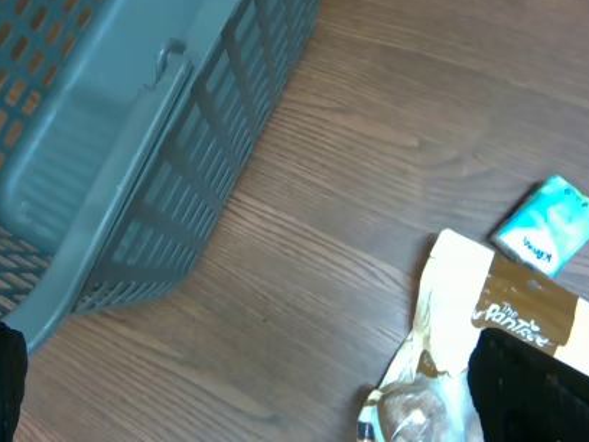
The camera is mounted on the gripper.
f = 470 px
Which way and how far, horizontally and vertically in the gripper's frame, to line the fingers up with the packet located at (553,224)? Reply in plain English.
To line the gripper up with the packet located at (553,224) in its own frame, it should move 0.253 metres to the right and 0.124 metres down.
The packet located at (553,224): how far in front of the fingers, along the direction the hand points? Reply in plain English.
The axial distance from the jaws to the packet located at (553,224) is 0.254 metres.
